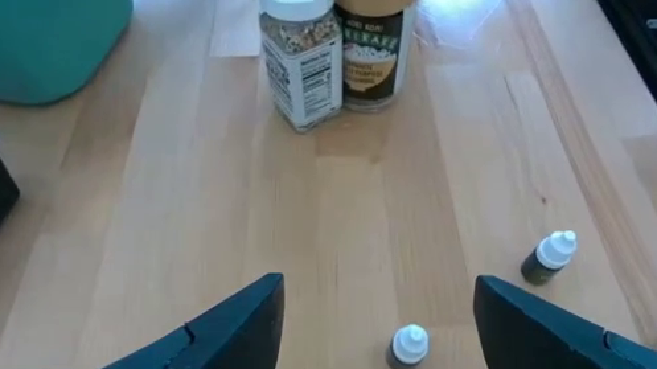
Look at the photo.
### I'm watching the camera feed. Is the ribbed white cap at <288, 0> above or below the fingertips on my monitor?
above

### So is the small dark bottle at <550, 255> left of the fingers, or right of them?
right

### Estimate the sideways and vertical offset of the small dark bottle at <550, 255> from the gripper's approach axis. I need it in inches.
4.3 right; 1.9 down

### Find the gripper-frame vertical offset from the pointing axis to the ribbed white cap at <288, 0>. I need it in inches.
3.5 up

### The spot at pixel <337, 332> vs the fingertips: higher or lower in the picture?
lower

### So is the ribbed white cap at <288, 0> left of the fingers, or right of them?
left

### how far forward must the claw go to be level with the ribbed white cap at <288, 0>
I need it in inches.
6.7

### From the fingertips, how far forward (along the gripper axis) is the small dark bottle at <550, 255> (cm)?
12.4

